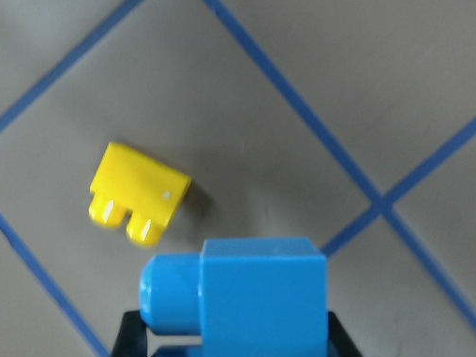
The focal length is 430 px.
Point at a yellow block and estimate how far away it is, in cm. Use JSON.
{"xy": [132, 183], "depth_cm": 31.5}
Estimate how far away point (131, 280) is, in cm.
34.6
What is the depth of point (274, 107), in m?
0.332
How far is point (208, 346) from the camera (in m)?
0.126
